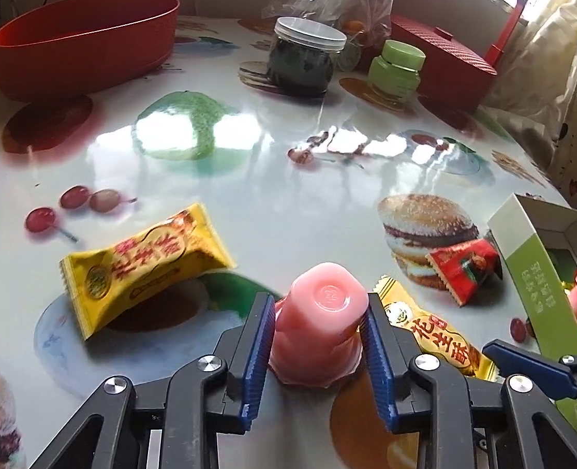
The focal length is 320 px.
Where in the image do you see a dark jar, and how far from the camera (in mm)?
(303, 55), 259 mm

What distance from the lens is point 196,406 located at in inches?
2.55

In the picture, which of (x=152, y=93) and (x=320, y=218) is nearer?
(x=320, y=218)

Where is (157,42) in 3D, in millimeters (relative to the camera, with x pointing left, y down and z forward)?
(125, -174, 236)

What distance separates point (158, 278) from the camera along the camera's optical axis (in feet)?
0.407

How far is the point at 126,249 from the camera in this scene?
0.121 m

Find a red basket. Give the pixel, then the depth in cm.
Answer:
[446,55], 33.2 cm

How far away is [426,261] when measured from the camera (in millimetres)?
184

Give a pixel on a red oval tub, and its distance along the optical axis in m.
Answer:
(84, 40), 0.174 m

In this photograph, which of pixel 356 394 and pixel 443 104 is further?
pixel 443 104

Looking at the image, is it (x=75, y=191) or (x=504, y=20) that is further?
(x=504, y=20)

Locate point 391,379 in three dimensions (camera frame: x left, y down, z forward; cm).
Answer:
(-2.6, 3.8, 7.3)

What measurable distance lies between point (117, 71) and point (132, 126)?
7.4cm

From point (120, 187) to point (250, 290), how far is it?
3.80 inches

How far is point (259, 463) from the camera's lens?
9.9cm

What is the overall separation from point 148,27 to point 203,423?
0.285 meters

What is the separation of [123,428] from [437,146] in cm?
32.6

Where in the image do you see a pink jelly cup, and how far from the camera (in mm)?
(320, 325), 99 mm

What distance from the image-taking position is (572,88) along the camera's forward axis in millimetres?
438

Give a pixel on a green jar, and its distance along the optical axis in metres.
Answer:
(394,68), 0.303 metres

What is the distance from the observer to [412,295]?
0.543ft

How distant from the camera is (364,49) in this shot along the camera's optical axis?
0.353 m
